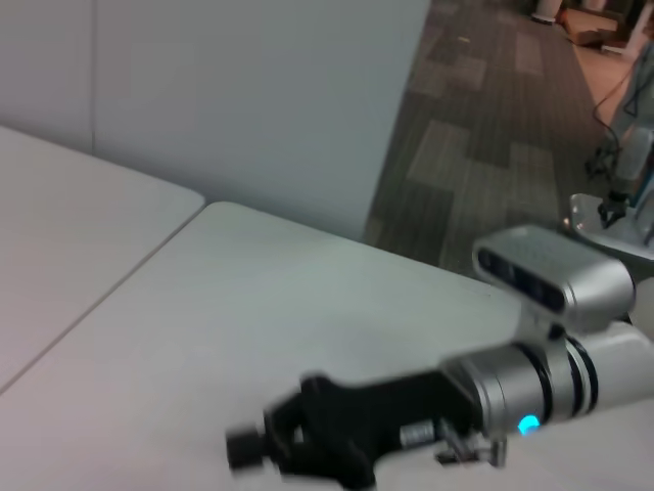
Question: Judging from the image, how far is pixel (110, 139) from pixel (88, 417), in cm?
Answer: 46.2 cm

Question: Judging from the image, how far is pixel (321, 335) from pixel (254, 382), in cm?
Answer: 9.5 cm

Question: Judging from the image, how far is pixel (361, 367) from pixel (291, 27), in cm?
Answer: 38.7 cm

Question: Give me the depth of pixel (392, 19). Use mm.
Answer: 672 mm

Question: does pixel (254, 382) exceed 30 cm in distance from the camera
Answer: Yep

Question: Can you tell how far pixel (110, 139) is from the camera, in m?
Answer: 0.833 m

